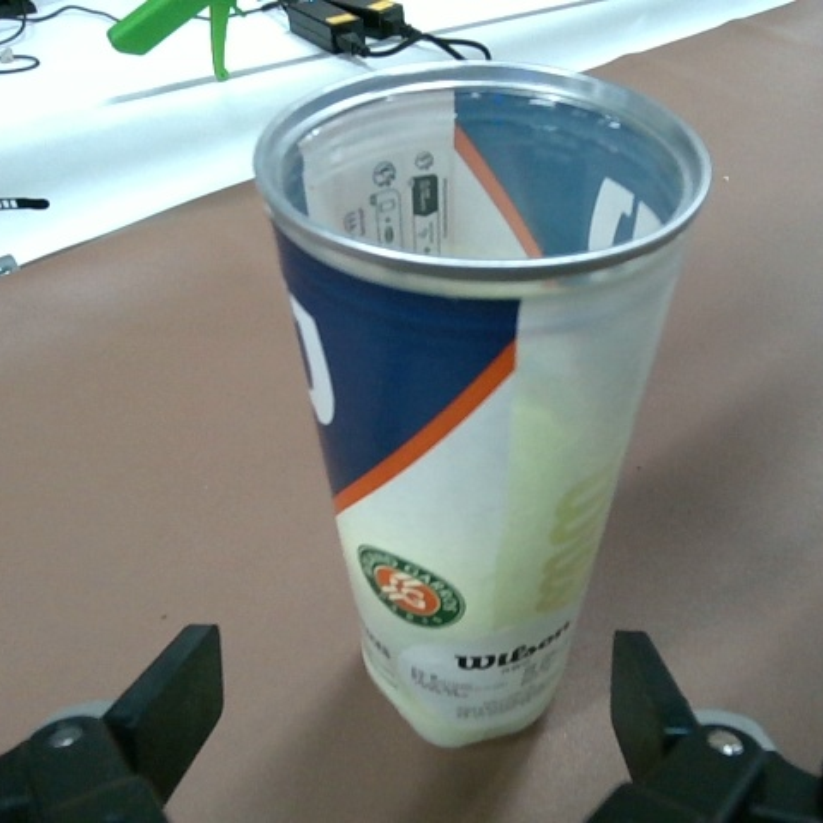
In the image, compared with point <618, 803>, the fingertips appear higher.
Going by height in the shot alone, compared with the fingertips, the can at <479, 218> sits higher.
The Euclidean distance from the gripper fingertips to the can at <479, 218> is 11.1 cm.
